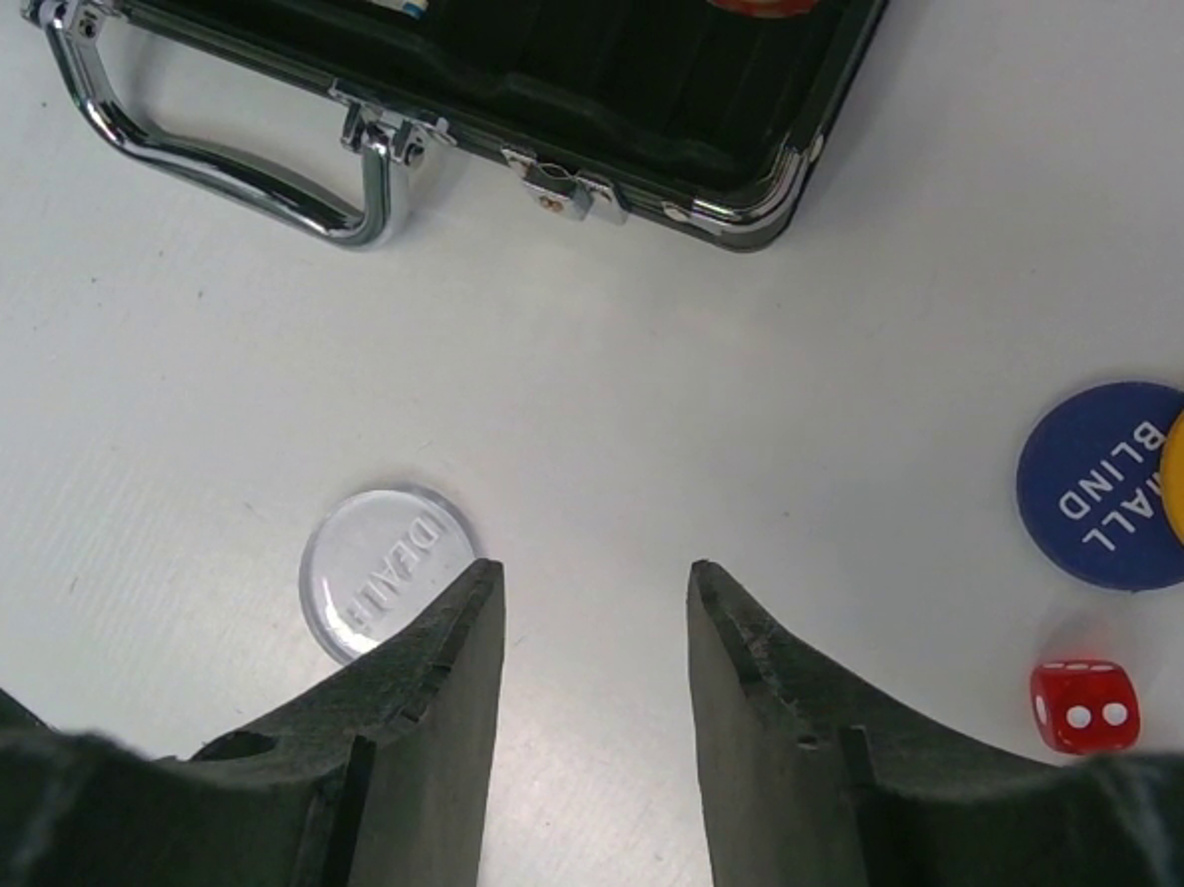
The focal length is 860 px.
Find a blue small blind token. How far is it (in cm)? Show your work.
Location: (1087, 477)
Endpoints: (1099, 387), (1114, 588)
Apparent size = √((1114 - 1099)² + (588 - 387)²) = 202 px
True size ≈ 4.6 cm
Distance from the camera = focal length · true size / apparent size = 860 · 4.6 / 202 = 19.6 cm
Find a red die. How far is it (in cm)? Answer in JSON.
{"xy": [1081, 688], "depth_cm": 18.5}
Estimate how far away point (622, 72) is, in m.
0.201
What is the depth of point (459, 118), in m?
0.196
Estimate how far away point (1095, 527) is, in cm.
19.4
